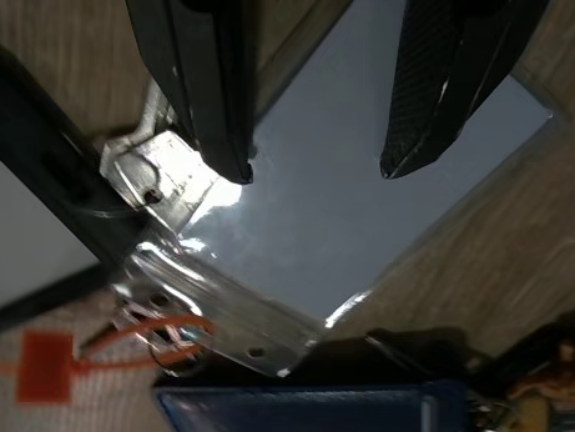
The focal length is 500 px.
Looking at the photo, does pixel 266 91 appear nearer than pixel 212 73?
No

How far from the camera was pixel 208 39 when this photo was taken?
2.88 inches

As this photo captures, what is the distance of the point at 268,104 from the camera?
0.103 meters

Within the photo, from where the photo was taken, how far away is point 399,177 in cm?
11.1

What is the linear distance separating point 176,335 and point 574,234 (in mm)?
114

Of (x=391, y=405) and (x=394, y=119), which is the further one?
(x=391, y=405)

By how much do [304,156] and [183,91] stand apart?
0.035 metres

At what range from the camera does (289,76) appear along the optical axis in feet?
0.328

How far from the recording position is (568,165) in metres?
0.117

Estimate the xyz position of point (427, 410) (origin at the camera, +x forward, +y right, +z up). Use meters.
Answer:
(0.164, 0.047, -0.065)

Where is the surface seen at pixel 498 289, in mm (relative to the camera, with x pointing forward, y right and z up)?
(143, 61, -21)

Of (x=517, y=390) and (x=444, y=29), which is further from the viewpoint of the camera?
(x=517, y=390)

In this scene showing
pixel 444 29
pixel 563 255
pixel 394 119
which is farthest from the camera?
pixel 563 255

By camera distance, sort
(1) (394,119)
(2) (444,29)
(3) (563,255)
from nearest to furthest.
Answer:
1. (2) (444,29)
2. (1) (394,119)
3. (3) (563,255)

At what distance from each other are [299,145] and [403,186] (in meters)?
0.027

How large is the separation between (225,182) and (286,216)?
0.018m

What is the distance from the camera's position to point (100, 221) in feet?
0.389

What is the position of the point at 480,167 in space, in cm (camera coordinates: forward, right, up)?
(11.6, 4.5, 1.1)

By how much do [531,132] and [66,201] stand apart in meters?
0.108

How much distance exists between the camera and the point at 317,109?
104mm

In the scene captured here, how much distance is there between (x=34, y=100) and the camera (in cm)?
10.7

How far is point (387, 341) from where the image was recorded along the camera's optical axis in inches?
6.08

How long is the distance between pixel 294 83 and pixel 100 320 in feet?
0.306
